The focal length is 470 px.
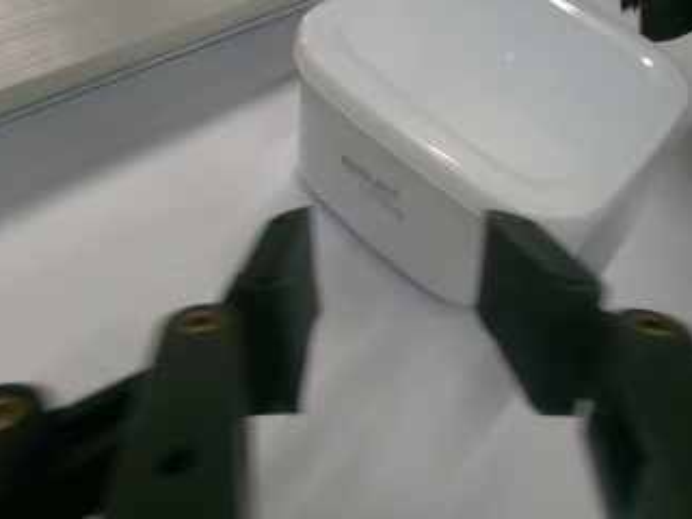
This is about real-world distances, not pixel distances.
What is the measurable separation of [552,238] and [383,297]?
0.291 feet

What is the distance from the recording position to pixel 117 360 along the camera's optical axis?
147 mm

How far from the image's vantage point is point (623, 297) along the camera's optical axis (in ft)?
0.625

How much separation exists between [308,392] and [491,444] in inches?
2.42

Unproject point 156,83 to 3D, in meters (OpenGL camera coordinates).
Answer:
(-0.086, 0.080, -0.217)

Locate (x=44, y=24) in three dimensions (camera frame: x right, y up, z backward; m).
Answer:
(-0.127, 0.099, -0.204)

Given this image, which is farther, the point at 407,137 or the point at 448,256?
the point at 448,256

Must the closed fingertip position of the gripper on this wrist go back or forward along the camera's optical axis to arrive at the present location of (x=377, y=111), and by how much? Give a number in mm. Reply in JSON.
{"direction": "forward", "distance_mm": 22}

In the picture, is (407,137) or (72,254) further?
(72,254)

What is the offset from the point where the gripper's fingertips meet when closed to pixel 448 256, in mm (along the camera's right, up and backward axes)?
(19, 3, -43)

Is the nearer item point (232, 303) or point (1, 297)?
point (232, 303)

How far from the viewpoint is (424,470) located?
0.465 ft

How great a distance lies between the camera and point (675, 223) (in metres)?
0.220

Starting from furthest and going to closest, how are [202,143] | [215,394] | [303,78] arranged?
1. [202,143]
2. [303,78]
3. [215,394]

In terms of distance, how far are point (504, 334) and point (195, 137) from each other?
15.9 centimetres

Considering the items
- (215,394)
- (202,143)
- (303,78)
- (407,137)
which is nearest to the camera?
(215,394)

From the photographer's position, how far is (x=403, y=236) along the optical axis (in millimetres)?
163

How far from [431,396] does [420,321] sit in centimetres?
2.8

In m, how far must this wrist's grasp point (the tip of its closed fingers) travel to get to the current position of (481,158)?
0.040

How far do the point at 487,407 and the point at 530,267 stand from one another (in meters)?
0.087

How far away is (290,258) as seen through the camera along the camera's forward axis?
89 mm

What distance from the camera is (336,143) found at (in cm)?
15.7

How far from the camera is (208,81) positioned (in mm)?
224

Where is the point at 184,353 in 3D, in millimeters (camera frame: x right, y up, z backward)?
(-23, -14, -69)

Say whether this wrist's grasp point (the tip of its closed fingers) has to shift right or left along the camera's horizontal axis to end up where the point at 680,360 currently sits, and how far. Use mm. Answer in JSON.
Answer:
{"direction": "right", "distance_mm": 32}

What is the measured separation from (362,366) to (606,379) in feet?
0.315

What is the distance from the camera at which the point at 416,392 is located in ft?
0.509
